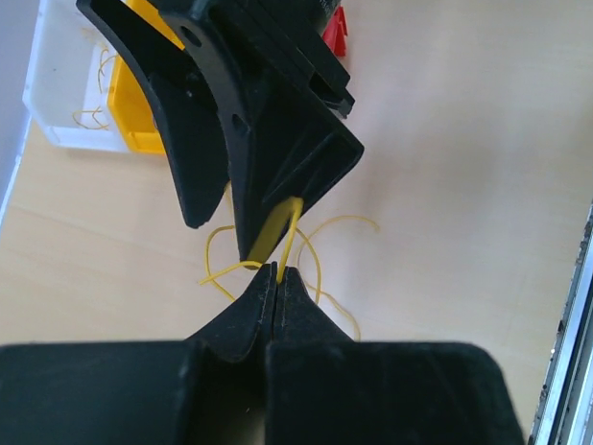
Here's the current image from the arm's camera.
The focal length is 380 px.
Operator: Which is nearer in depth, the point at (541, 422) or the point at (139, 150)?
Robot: point at (541, 422)
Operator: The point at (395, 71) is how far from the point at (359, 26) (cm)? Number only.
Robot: 7.0
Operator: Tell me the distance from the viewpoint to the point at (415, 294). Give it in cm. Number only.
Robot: 39.5
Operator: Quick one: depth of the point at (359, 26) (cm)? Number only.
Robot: 43.4
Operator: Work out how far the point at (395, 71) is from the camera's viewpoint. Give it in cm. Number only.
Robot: 42.0
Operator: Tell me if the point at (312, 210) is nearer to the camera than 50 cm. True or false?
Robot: True.
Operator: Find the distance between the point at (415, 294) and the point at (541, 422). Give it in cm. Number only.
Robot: 16.7
